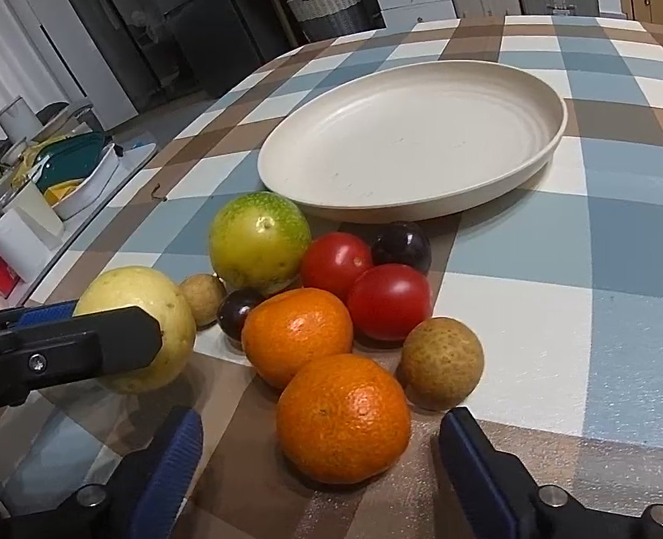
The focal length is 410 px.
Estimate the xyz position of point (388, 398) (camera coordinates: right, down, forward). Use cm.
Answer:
(1.9, 4.1, 12.8)

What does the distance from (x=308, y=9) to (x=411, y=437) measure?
8.324 feet

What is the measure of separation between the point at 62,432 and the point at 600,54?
588 mm

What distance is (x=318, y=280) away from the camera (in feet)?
0.609

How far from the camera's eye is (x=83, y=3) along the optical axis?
2.660 meters

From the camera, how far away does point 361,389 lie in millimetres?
127

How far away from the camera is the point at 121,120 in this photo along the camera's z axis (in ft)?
11.430

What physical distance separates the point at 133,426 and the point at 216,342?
0.213ft

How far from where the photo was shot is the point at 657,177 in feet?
0.625

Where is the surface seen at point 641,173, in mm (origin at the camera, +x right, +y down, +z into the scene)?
(190, -65, 197)

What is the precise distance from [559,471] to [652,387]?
52 mm

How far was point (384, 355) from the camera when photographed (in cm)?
17.1

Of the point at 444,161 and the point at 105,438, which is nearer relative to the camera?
the point at 105,438

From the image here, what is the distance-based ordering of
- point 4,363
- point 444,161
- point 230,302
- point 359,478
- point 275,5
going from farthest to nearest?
point 275,5 > point 444,161 > point 230,302 > point 359,478 > point 4,363

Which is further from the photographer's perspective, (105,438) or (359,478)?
(105,438)

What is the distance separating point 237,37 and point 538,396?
2.835 meters

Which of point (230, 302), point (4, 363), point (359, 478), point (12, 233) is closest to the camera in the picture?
point (4, 363)

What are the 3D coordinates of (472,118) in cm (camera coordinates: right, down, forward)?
(10.7, -11.7, 28.8)

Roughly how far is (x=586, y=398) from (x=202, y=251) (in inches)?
9.90

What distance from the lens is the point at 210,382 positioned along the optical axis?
19.3 cm

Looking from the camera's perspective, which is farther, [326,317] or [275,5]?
[275,5]

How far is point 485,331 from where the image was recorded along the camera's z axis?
0.541 feet

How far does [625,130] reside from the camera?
0.232m
